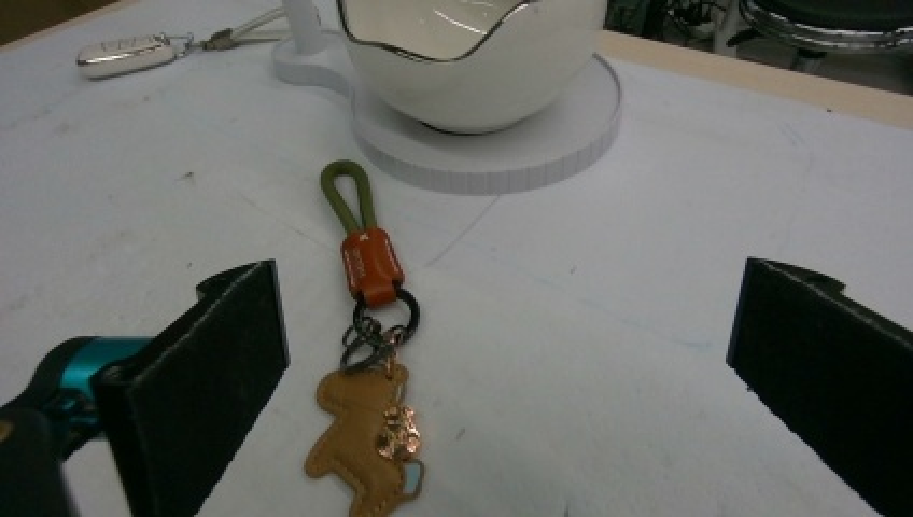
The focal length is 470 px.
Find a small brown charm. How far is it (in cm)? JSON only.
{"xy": [367, 446], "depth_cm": 16.1}
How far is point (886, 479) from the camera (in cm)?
6.5
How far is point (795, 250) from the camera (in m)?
0.210
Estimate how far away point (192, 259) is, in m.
0.230
